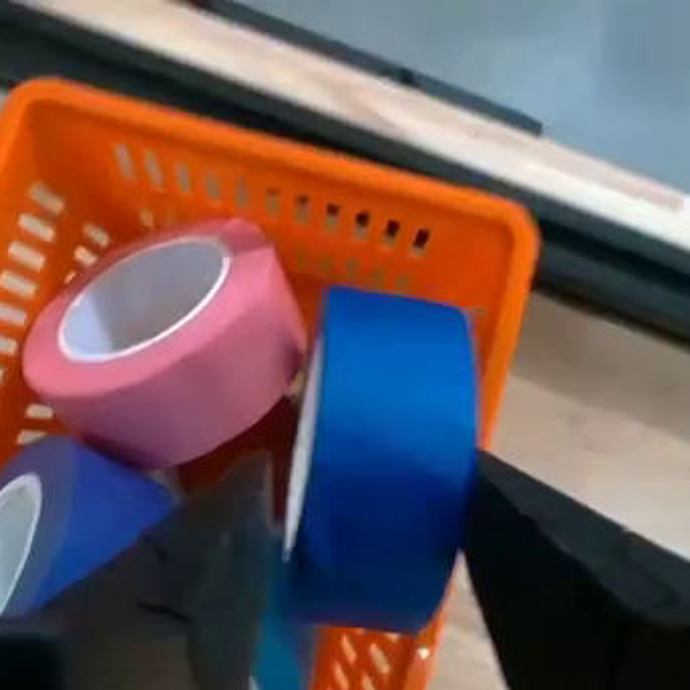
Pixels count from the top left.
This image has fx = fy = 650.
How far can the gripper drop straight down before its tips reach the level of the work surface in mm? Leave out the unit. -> 72
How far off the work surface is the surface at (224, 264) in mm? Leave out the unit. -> 49
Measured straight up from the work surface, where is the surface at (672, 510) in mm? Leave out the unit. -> 0
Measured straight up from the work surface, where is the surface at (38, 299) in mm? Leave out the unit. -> 36
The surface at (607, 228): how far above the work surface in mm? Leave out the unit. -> 19
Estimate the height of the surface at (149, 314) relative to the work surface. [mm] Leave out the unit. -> 45
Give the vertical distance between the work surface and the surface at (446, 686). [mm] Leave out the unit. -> 0
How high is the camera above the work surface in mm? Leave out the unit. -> 182
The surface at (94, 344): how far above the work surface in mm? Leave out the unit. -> 46
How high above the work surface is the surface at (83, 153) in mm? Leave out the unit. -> 45
